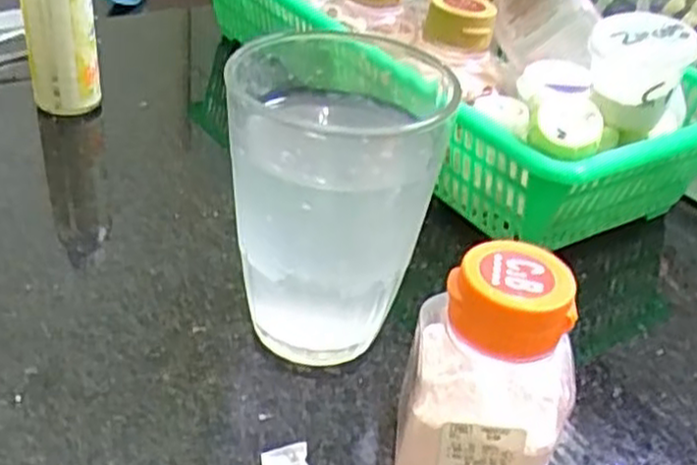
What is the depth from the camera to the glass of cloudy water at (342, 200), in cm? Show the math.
Edge pixels: (338, 31), (338, 365)
Actual size parallel to the image plane ≈ 10.7 cm
Size in the image = 365 − 31 = 334 px
Focal length ≈ 780 px
Depth = focal length × actual size ÷ size in the image = 780 × 10.7 ÷ 334 = 25.0 cm
